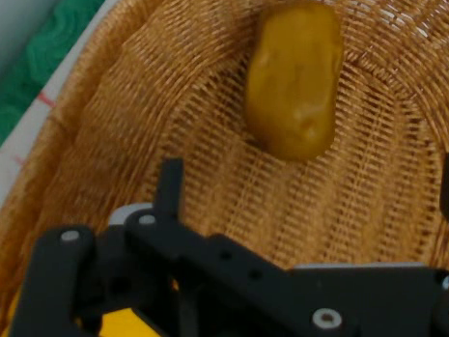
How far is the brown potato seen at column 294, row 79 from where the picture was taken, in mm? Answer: Approximately 316 millimeters
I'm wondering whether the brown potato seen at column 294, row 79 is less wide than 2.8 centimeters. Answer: Nope
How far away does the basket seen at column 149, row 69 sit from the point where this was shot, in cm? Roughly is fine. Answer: Approximately 35 centimeters
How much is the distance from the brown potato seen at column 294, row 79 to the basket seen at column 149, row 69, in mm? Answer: Approximately 88 millimeters
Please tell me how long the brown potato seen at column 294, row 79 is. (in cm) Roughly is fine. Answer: Approximately 9 centimeters
